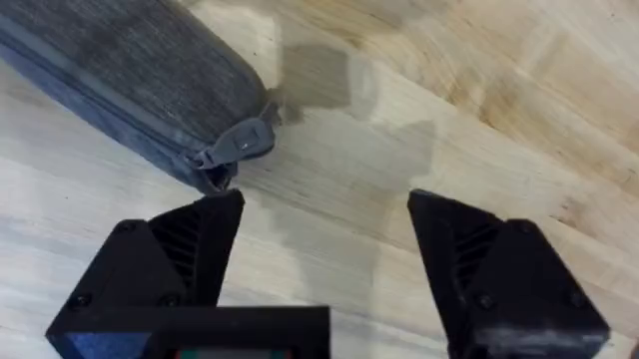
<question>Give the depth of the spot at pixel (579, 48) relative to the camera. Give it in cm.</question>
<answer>29.8 cm</answer>
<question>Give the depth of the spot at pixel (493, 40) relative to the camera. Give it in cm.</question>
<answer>28.4 cm</answer>
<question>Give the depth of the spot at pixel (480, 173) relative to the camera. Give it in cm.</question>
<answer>33.0 cm</answer>
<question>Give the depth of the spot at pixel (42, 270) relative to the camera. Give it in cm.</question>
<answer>29.8 cm</answer>
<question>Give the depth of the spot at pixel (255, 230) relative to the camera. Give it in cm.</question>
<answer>31.6 cm</answer>
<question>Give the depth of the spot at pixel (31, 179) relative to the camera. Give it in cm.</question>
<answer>26.8 cm</answer>
